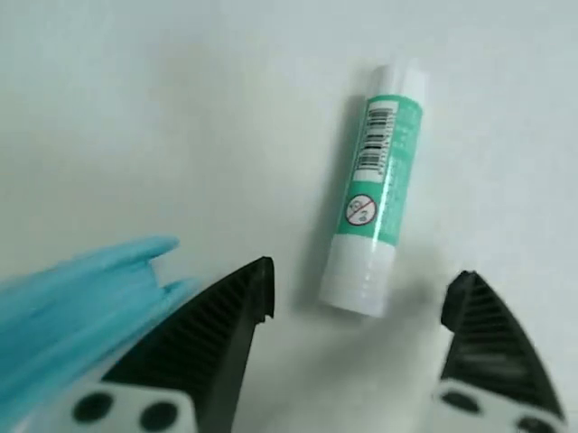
Which sits further from the lens, point (557, 27) or point (377, 318)?
Answer: point (557, 27)
please estimate depth for the glue stick at pixel (375, 212)
No need to be exact. Don't use digits.
Answer: fifteen centimetres
Estimate the real-world distance between the glue stick at pixel (375, 212) and point (564, 336). No need to be exact. Don't use digits.
Answer: seven centimetres
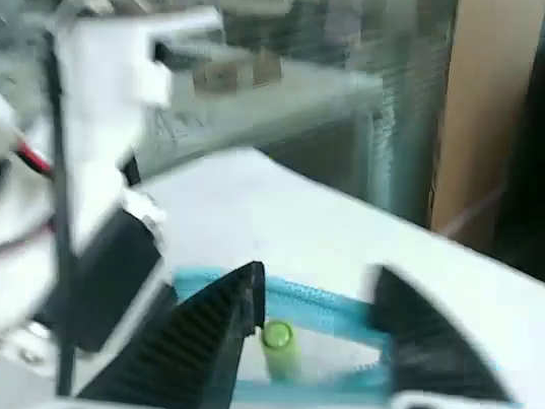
Which sits further from the lens, point (196, 191) or point (445, 128)?
Answer: point (445, 128)
please estimate depth for point (267, 80)
No need to be exact. Don't use digits.
Answer: eighty-two centimetres
Estimate the real-world distance between point (325, 261) and point (486, 328). No need to be exact. Don't use digits.
Answer: seventeen centimetres
